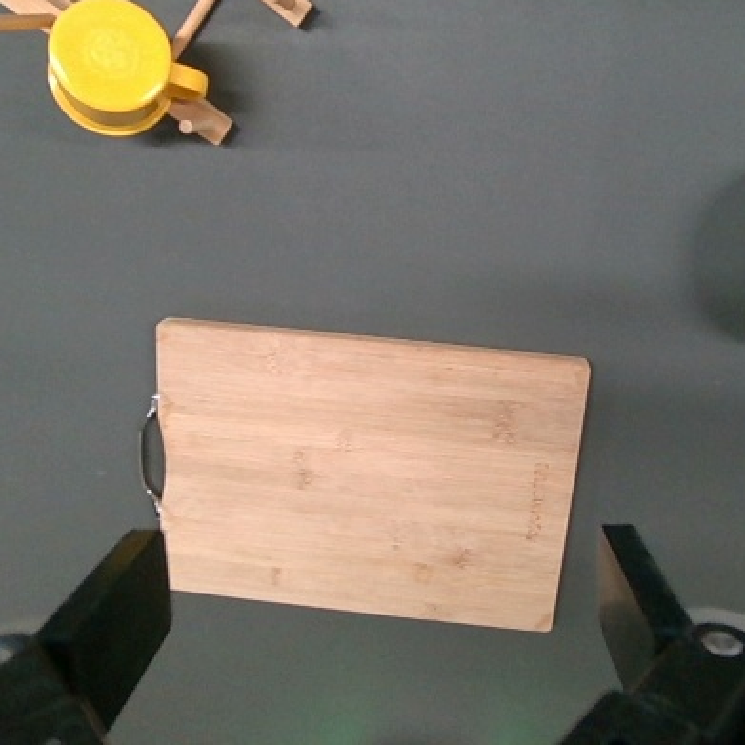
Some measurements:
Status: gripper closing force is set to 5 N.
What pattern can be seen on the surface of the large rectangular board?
Light wood grain with darker marks

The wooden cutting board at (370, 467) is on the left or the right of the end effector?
left

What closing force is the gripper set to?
5 N

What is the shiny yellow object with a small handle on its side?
It is a yellow cup.

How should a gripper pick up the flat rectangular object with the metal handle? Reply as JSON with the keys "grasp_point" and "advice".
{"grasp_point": "metal handle", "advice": "Close firmly on the handle and lift slowly, keeping the object from tilting or swinging."}

